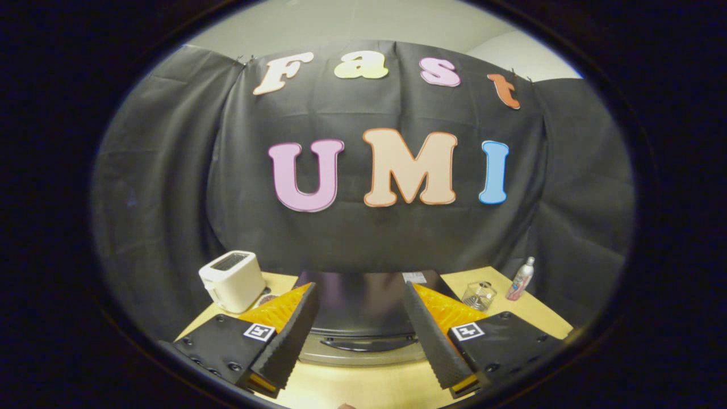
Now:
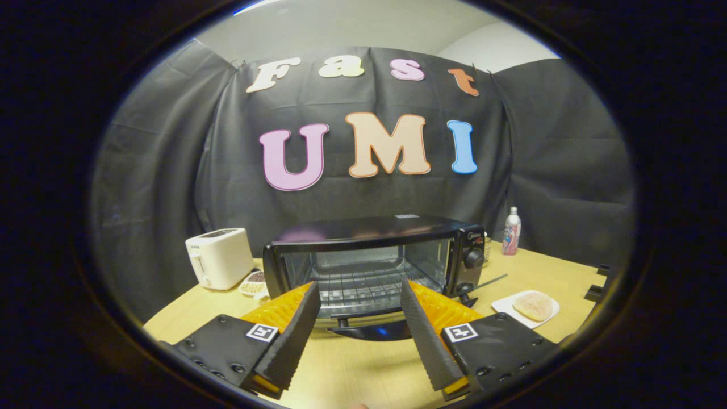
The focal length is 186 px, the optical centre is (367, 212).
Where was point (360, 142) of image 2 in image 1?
[378, 165]
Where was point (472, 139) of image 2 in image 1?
[507, 164]
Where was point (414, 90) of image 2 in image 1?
[447, 98]
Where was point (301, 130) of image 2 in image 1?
[313, 146]
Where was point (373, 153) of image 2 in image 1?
[392, 179]
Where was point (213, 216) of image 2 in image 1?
[226, 230]
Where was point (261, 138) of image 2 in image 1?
[270, 151]
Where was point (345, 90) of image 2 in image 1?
[365, 96]
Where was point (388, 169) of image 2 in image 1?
[408, 198]
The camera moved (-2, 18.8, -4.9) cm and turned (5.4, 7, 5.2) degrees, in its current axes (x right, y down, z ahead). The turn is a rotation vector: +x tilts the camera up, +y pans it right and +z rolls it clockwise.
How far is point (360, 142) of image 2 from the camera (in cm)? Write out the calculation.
Match in image 1: (378, 165)
Lens distortion: too large to triangulate
Depth by eye ≈ 69.1 cm
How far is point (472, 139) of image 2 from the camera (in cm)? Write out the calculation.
Match in image 1: (507, 164)
Lens distortion: too large to triangulate
Depth by eye ≈ 76.9 cm
